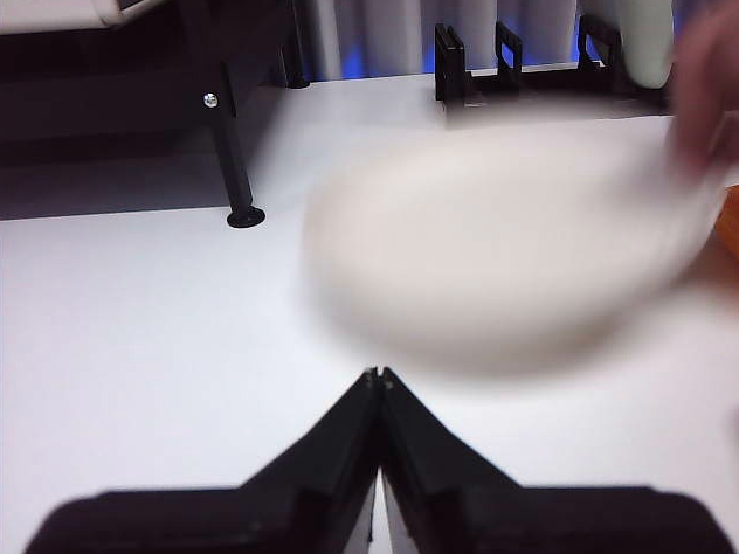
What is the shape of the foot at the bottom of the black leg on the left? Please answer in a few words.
A flat round disc
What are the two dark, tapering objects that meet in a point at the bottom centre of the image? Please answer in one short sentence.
They are the fingers of the gripper.
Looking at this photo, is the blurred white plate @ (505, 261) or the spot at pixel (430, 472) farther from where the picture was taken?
blurred white plate @ (505, 261)
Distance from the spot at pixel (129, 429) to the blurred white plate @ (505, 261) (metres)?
0.231
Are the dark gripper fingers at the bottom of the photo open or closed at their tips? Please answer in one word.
Closed
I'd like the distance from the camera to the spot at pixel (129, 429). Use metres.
0.248
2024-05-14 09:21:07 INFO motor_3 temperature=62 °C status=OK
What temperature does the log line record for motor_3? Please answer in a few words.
62 °C
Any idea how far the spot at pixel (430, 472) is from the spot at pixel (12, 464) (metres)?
0.234
